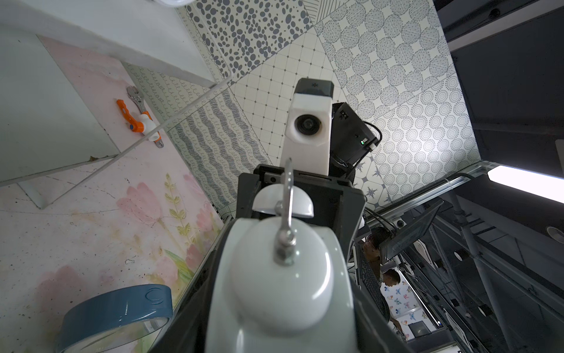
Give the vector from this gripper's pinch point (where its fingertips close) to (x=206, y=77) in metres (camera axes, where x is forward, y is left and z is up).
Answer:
(0.129, 0.081, 0.151)

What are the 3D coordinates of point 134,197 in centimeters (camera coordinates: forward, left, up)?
(46.1, 33.5, -5.6)

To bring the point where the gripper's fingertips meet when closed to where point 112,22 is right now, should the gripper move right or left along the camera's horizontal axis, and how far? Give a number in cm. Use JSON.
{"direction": "left", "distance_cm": 9.5}

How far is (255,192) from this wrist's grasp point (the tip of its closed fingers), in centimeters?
9.2

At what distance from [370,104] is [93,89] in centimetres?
81.1

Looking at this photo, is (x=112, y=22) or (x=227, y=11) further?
(x=227, y=11)

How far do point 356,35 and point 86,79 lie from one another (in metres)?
0.773

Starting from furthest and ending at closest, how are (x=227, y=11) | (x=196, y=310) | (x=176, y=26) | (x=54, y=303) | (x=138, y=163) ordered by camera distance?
(x=227, y=11) > (x=138, y=163) > (x=54, y=303) > (x=176, y=26) > (x=196, y=310)

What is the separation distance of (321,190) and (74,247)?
40.8cm

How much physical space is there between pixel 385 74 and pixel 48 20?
780mm

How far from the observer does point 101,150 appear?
258mm

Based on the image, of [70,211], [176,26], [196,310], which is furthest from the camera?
[70,211]

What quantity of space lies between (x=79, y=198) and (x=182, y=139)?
1.458 feet

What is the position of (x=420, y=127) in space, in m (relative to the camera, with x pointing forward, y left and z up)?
(0.700, -0.504, 0.147)

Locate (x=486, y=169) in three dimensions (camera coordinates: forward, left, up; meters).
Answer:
(0.687, -0.725, 0.008)

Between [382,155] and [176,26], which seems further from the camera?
[382,155]

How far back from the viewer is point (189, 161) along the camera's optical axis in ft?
2.609

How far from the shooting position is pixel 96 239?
355 millimetres

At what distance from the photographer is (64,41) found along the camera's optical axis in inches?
3.45

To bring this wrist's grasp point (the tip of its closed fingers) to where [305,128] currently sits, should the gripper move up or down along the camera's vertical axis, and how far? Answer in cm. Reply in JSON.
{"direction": "up", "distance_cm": 8.4}

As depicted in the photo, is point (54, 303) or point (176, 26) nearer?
point (176, 26)

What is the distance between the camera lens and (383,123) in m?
0.702

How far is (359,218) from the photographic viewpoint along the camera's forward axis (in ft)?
0.522

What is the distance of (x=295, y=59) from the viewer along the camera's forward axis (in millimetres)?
673

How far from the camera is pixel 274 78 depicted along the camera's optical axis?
27.25 inches

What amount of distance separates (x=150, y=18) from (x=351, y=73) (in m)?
0.648

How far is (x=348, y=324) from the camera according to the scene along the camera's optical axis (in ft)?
0.212
